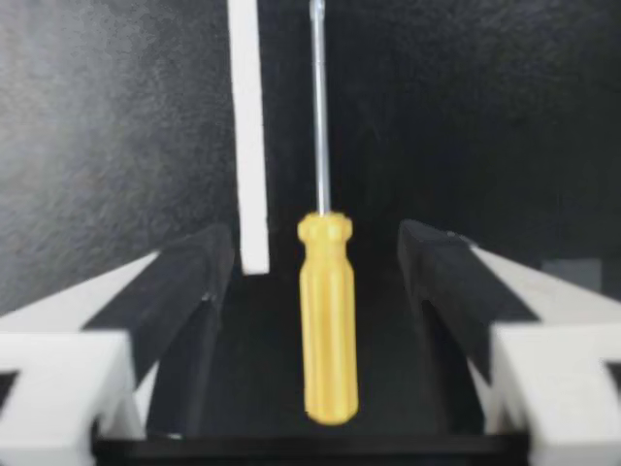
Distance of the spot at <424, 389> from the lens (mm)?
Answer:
About 218 mm
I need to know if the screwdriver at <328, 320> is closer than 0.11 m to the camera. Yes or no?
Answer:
No
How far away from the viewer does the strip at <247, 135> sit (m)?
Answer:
About 0.21 m
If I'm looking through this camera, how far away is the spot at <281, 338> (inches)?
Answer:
About 9 in
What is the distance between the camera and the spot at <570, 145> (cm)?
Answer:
About 21 cm
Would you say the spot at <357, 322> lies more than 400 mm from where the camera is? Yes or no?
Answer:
No
